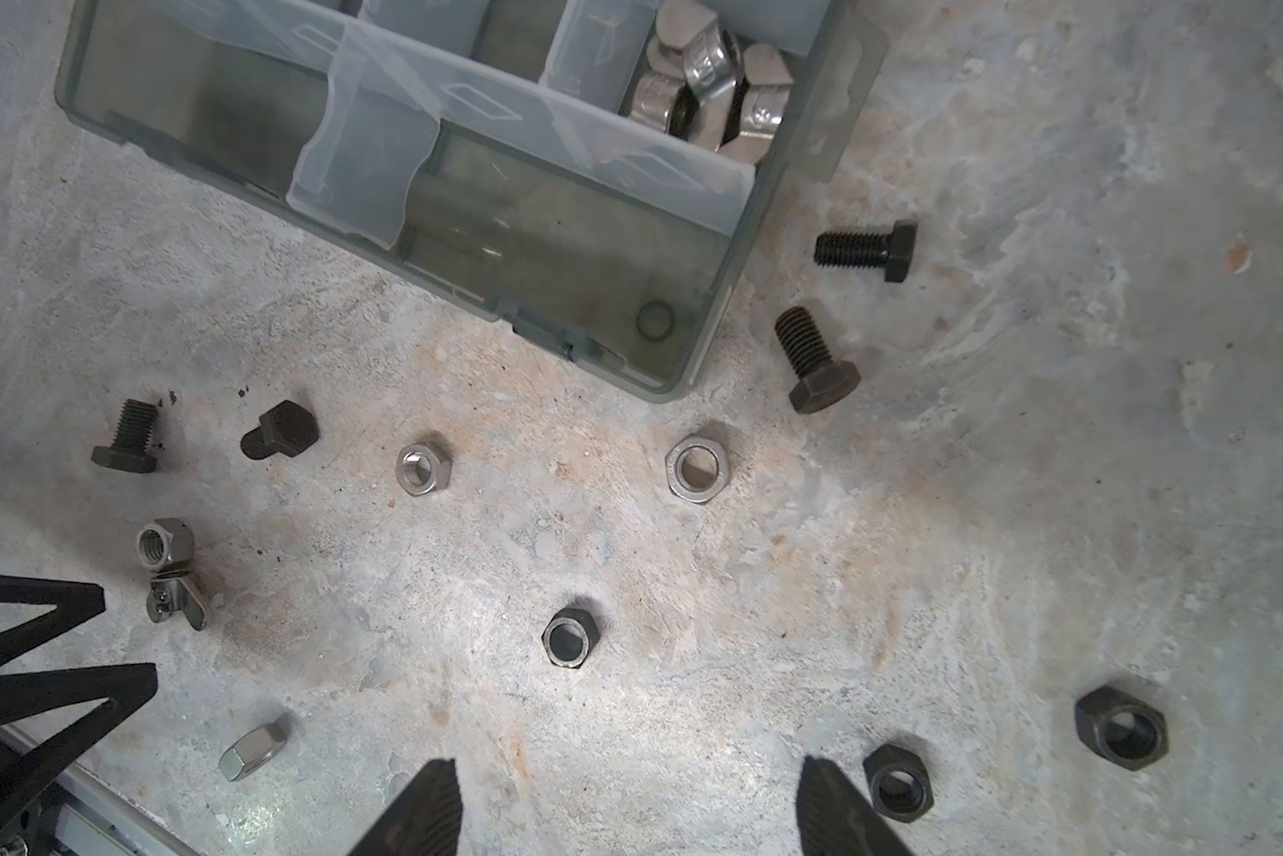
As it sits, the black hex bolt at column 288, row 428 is 2.2 centimetres tall.
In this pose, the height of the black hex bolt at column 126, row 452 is 2.1 centimetres.
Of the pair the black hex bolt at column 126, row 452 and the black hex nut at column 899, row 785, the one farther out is the black hex bolt.
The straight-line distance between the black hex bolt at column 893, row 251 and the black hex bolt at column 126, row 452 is 36.5 centimetres.
